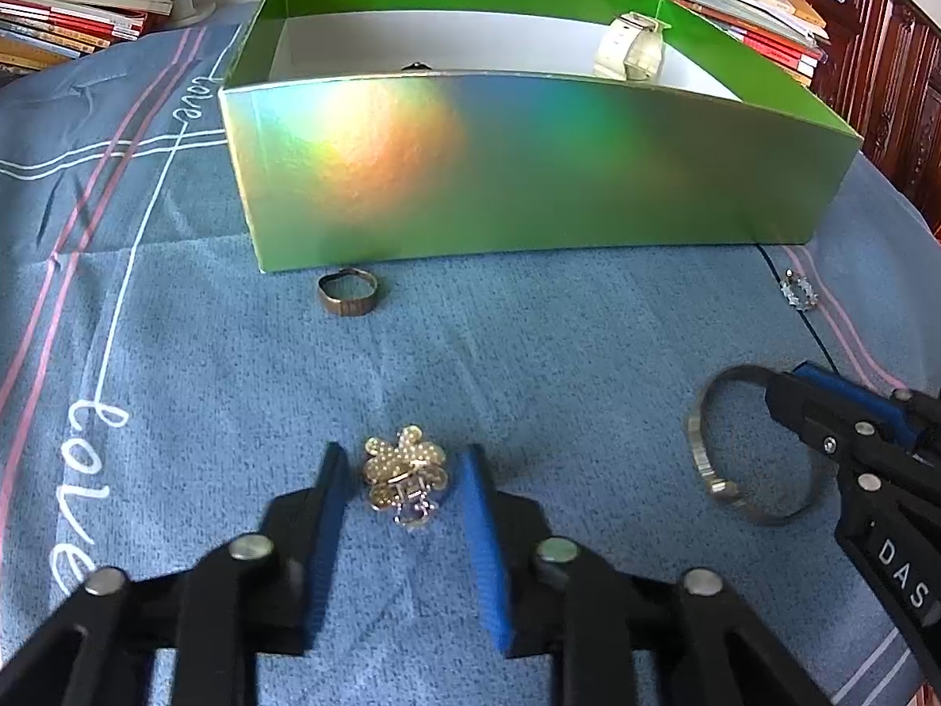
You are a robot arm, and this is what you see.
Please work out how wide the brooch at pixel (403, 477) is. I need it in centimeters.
Approximately 2.2 centimeters.

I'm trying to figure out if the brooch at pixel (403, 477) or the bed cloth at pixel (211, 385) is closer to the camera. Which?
Should be the brooch.

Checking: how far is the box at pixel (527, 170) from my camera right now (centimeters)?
The depth is 14.8 centimeters.

